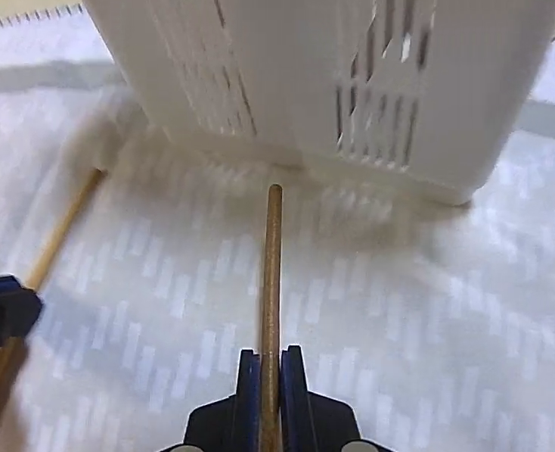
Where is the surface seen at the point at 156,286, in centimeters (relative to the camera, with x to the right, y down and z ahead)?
(-4.5, 2.2, 16.7)

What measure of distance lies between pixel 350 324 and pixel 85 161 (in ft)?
0.447

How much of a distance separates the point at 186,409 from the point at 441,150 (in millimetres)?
118

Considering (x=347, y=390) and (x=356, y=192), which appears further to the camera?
(x=356, y=192)

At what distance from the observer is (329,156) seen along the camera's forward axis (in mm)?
163

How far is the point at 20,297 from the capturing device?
153 millimetres

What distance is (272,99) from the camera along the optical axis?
0.143 metres

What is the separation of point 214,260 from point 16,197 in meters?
0.107

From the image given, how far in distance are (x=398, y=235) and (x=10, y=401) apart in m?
0.163

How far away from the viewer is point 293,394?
0.099 metres

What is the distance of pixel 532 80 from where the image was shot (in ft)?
0.340

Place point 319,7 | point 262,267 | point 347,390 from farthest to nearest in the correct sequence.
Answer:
point 262,267 > point 347,390 > point 319,7

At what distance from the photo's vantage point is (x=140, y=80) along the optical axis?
0.155 metres

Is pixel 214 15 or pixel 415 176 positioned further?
pixel 415 176

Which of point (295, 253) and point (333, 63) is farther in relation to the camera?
point (295, 253)

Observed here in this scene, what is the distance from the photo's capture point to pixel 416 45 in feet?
0.340

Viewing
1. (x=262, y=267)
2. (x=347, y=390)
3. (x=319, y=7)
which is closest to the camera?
(x=319, y=7)

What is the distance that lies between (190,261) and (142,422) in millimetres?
61

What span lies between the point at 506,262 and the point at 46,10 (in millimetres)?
314

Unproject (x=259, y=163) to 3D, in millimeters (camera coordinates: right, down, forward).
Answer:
(-7, -25, 184)

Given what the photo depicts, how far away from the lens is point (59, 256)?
17.8cm

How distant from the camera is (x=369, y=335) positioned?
14.9cm

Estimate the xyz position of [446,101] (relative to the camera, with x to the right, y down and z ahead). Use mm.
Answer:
(46, -34, 118)
